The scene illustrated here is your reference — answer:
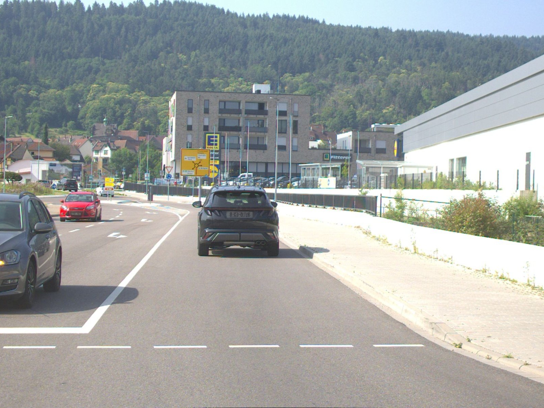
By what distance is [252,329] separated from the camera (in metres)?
12.5

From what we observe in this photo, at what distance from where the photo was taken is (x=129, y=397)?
852cm

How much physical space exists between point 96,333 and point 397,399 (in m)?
4.60

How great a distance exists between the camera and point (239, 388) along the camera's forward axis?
888cm

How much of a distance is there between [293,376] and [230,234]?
648 inches

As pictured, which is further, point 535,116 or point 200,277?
point 535,116

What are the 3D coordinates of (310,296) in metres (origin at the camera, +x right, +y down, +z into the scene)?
(0.56, 1.32, 16.73)

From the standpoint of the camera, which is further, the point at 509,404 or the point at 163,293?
the point at 163,293

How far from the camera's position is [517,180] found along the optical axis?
225 ft

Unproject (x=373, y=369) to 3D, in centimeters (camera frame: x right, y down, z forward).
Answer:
(86, 138, 984)

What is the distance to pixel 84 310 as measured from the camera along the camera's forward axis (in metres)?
14.4

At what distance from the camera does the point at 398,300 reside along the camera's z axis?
15605 mm

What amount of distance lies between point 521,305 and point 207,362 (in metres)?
5.61

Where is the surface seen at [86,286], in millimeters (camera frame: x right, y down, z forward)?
(-2869, 1272, 18027)

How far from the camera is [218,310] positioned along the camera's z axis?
47.6 feet

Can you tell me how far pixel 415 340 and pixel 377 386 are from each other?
2.85m

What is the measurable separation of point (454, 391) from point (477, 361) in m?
1.66

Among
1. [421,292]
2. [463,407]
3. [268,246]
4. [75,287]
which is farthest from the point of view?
[268,246]

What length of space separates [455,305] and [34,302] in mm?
5220

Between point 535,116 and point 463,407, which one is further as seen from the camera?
point 535,116

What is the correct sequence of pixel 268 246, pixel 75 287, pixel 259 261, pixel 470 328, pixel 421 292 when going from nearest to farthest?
pixel 470 328
pixel 421 292
pixel 75 287
pixel 259 261
pixel 268 246

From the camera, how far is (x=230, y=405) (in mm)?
8162

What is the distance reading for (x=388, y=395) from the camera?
27.9 feet
